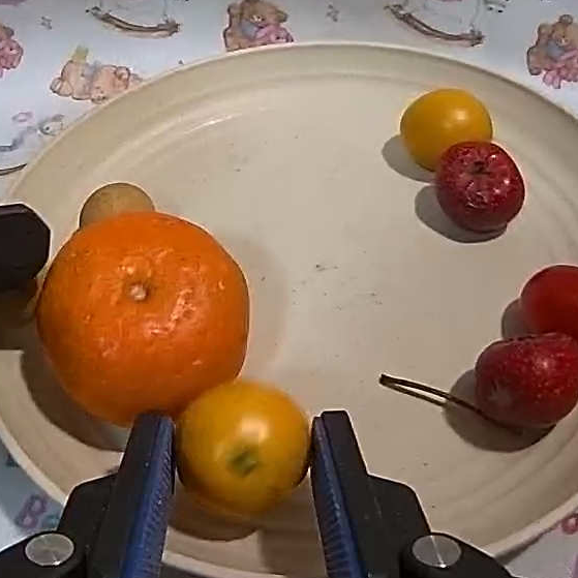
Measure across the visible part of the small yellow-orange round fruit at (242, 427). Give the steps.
True size ≈ 2.7 cm
Opposite edges: (242, 378), (242, 519)
Size in pixels = 519 - 378 = 141 px
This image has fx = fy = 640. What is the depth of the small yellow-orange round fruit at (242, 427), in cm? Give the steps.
Depth = focal length · true size / size in pixels = 640 · 2.7 / 141 = 12.3 cm
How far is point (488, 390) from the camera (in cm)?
13.2
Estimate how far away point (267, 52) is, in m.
0.231
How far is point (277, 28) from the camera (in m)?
0.258
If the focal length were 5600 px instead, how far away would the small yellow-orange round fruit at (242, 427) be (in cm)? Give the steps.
Depth = focal length · true size / size in pixels = 5600 · 2.7 / 141 = 107.2 cm
